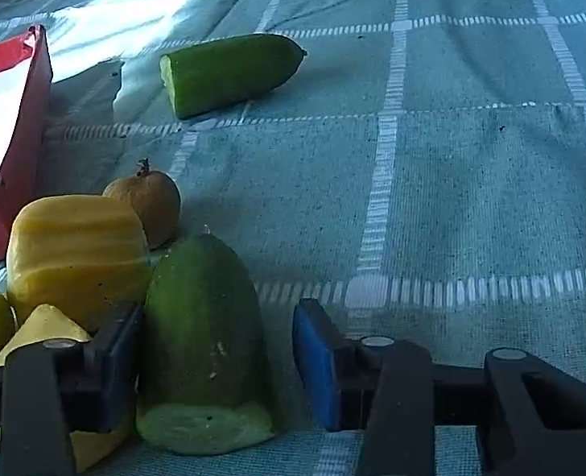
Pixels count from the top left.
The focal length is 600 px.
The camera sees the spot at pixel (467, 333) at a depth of 16.8 cm.
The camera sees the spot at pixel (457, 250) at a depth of 19.4 cm.
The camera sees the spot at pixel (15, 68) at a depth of 35.7 cm.
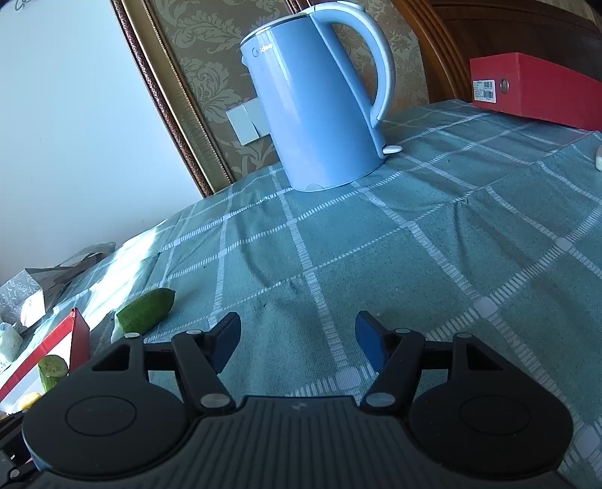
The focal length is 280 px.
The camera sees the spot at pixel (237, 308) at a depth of 22.5 cm.
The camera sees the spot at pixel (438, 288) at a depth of 16.6 cm.
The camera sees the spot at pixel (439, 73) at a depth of 52.8 cm.
